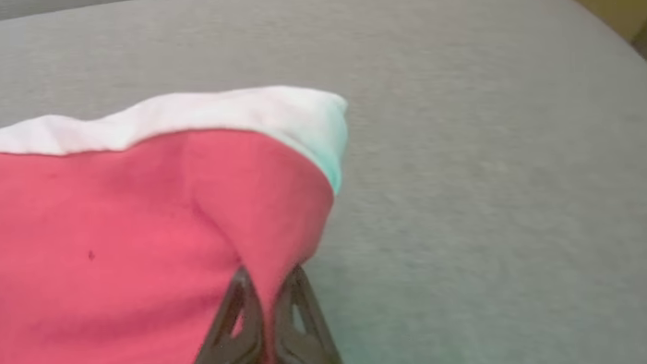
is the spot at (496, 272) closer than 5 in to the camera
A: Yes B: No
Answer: B
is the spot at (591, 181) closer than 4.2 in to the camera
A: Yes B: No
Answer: B
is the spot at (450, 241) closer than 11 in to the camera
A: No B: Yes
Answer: B
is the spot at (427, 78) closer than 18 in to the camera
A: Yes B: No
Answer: A
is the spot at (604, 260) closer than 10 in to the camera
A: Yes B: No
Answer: A
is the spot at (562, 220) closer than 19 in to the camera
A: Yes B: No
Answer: A
